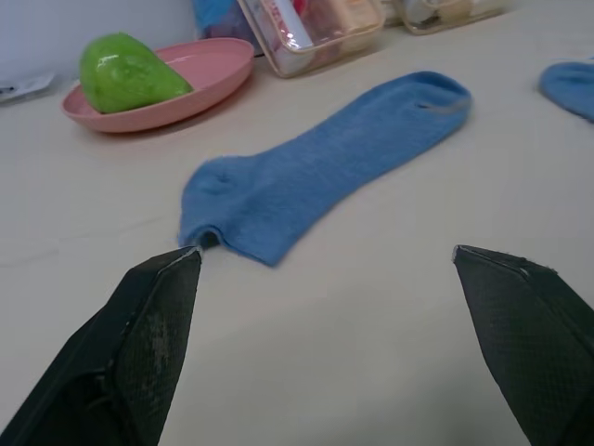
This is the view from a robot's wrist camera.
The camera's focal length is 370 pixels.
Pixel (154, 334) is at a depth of 6.8 cm.
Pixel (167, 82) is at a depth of 30.1 cm.
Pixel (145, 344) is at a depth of 6.4 cm.
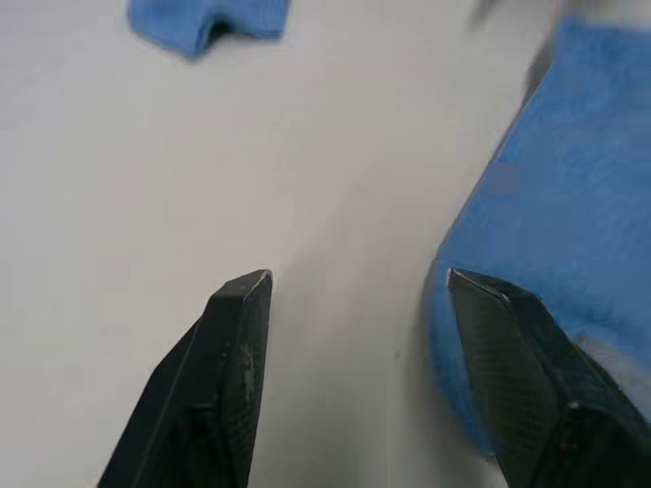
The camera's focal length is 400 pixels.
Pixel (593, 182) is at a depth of 14.2 cm.
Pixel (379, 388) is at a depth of 11.0 cm.
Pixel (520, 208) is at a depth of 14.0 cm.
